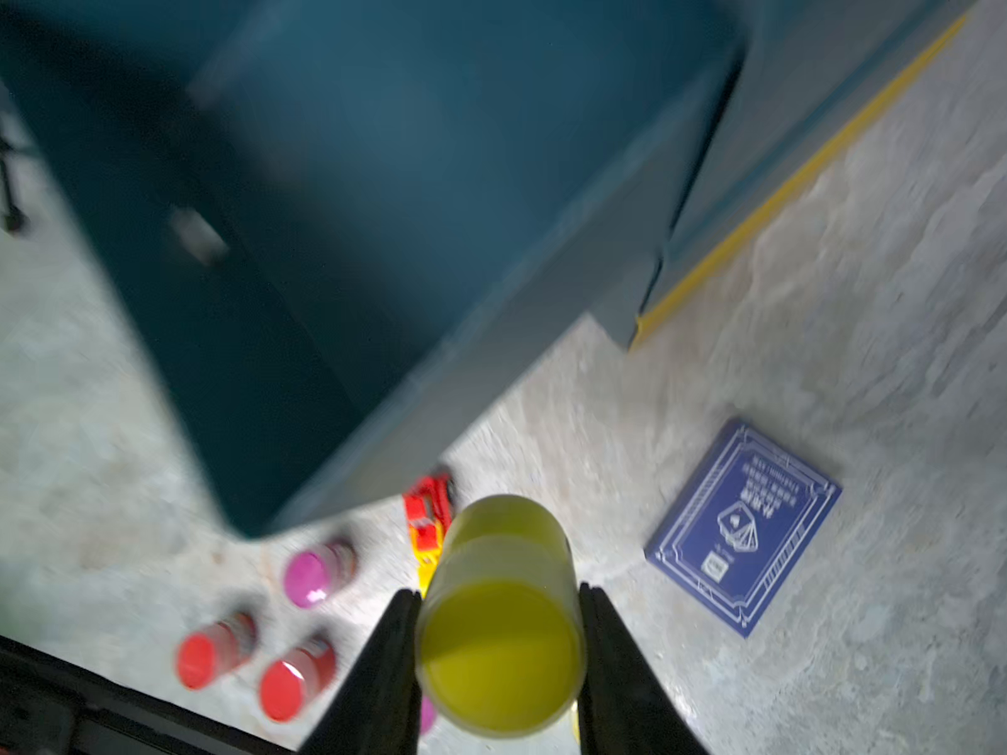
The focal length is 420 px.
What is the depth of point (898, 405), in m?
0.24
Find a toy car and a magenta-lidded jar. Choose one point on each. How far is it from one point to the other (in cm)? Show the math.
Toy car: pixel (429, 499), depth ≈ 25.8 cm
Magenta-lidded jar: pixel (320, 570), depth ≈ 25.5 cm
Difference across the image ≈ 7.7 cm
Depth difference = 25.8 - 25.5 = 0.3 cm
Straight-line distance = sqrt(difference across the image^2 + depth difference^2) = sqrt(7.7^2 + 0.3^2) = 7.7 cm
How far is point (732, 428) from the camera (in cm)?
24.0
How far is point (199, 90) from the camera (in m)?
0.16
